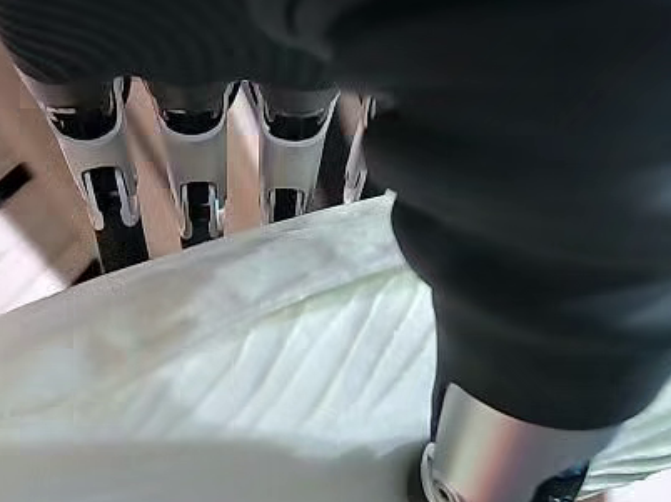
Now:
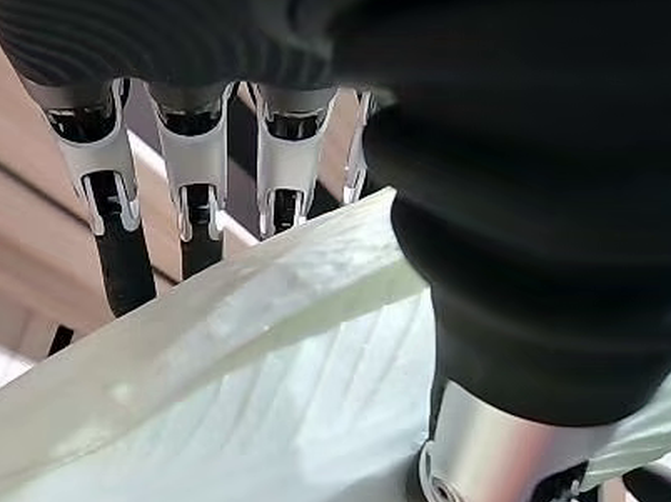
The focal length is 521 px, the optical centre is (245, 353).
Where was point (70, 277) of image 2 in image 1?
hidden
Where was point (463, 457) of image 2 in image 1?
on the gripper
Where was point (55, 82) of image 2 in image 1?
on the gripper
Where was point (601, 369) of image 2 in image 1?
on the gripper
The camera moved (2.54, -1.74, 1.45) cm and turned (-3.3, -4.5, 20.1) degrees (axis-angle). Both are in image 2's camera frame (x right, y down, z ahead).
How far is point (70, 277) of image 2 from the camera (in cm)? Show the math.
Match in image 1: hidden, so can't triangulate
Depth by eye ≈ 40.9 cm
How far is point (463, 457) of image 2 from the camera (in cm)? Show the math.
Match in image 1: it moves with the camera, so can't triangulate
Depth by eye ≈ 9.3 cm
